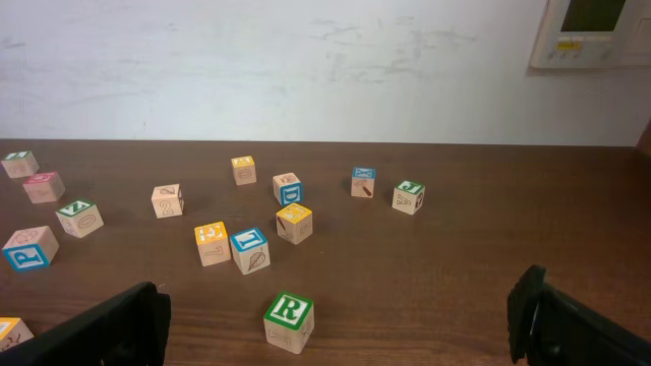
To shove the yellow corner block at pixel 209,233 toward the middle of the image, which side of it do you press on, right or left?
left

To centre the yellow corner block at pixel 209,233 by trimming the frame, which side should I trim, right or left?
right

